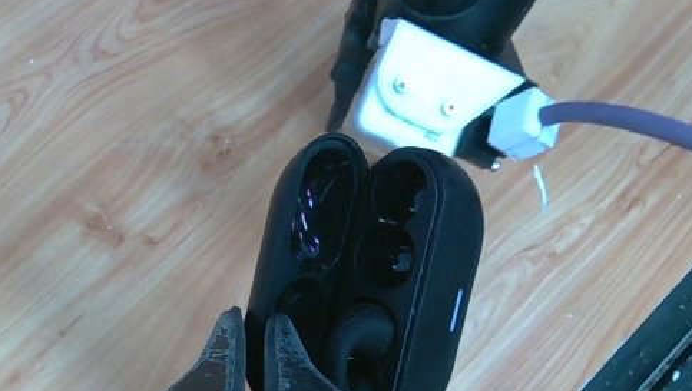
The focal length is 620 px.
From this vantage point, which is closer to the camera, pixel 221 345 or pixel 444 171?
pixel 221 345

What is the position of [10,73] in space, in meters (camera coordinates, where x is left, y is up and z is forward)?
(0.214, 0.078, 0.377)

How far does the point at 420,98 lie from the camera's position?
239 millimetres

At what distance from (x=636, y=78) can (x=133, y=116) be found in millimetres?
352

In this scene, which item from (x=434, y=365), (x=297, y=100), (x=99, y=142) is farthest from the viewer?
(x=297, y=100)

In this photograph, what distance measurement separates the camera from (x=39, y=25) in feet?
1.27

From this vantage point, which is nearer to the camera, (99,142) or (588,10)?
(99,142)

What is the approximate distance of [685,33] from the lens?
496 mm

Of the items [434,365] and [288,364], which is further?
[434,365]

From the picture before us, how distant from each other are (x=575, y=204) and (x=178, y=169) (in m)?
0.27

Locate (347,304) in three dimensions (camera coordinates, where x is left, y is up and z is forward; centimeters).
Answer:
(0.0, -2.4, 13.6)

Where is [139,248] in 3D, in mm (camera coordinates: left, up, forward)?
(128, -33, 370)

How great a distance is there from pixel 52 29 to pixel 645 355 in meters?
0.45

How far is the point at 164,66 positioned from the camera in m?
0.40

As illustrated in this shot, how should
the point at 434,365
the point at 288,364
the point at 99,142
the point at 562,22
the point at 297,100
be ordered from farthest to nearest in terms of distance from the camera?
the point at 562,22 > the point at 297,100 > the point at 99,142 > the point at 434,365 > the point at 288,364

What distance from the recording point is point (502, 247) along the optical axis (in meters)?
0.42

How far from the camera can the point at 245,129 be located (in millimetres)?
404

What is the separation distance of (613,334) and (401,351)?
1.133 ft

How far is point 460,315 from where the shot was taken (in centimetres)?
13.8

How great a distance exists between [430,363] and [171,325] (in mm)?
266

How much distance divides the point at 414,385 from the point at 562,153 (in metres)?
0.35

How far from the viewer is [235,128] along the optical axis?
0.40 metres

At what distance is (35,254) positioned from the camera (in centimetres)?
35.5
